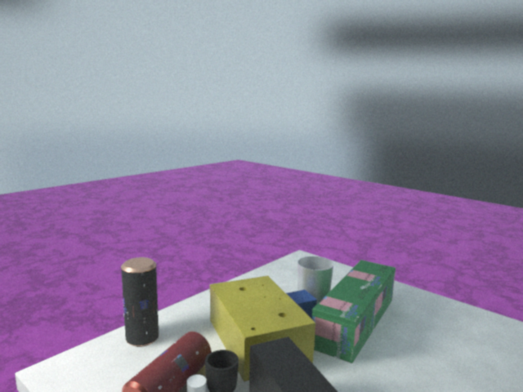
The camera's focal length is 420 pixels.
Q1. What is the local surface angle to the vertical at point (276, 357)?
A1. 90 deg.

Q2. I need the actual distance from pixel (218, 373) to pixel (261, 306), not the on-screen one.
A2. 13.5 centimetres.

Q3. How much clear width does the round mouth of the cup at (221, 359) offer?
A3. 3.9 centimetres.

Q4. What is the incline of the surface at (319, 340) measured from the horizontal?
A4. 90 deg.

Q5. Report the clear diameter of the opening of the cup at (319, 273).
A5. 6.6 centimetres.

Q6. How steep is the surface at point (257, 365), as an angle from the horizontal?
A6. 90 deg.

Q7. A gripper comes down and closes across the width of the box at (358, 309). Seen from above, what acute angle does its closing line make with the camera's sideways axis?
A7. 30 deg.

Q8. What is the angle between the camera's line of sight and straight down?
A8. 76 deg.

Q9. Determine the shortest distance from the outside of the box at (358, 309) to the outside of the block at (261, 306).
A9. 1.5 centimetres.

